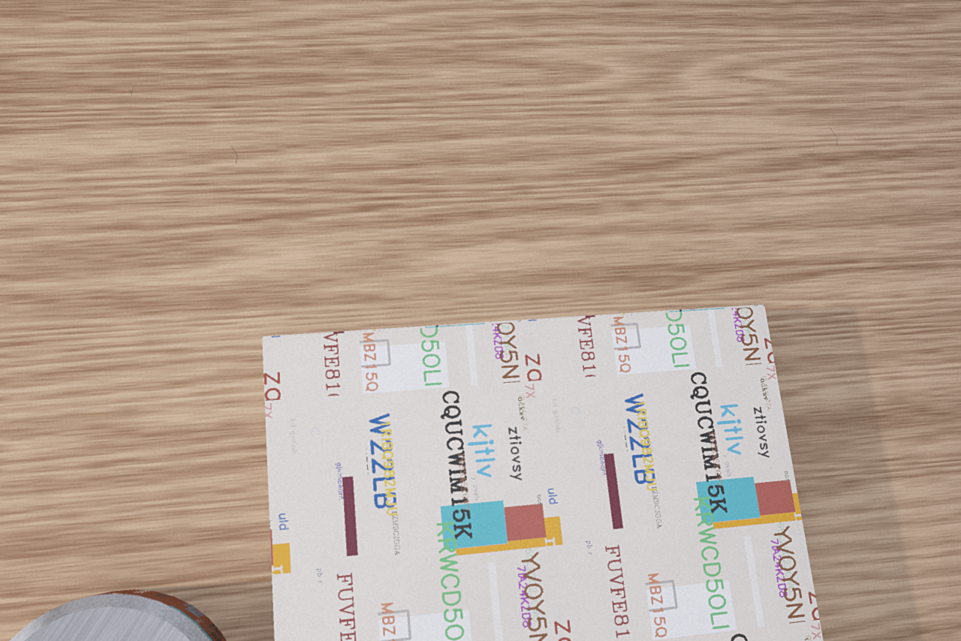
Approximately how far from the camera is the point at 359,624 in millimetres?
316

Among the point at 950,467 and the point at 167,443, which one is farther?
the point at 950,467

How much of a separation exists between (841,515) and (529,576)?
0.471 ft

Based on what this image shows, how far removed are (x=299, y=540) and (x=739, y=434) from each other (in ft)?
0.575

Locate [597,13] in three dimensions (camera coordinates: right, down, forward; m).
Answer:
(0.056, -0.146, 0.419)

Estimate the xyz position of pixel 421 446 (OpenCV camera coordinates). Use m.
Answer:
(-0.022, 0.048, 0.334)

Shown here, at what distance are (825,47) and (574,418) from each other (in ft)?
0.763

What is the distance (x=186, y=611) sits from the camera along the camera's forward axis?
313 millimetres

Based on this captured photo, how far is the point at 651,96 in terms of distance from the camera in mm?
412

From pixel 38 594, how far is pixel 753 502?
273 millimetres

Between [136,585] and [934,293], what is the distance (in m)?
0.364

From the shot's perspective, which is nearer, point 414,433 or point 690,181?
point 414,433

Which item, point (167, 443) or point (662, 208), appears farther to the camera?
point (662, 208)

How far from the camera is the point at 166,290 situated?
36.1 cm

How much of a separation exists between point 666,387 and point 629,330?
0.088ft

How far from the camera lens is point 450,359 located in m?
0.344

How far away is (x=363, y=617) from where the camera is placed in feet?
1.040

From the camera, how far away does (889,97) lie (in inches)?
16.91

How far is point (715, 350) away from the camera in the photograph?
0.359 meters

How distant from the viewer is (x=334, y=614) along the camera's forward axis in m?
0.316

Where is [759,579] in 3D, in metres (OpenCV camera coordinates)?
(0.107, 0.099, 0.339)
